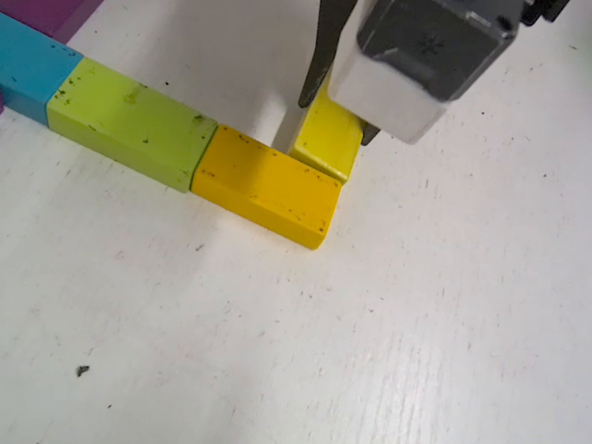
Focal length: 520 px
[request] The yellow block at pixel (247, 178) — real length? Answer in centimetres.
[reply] 5.9
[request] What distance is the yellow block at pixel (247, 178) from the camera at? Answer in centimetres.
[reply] 21.8
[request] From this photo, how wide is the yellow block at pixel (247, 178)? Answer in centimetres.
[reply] 3.0
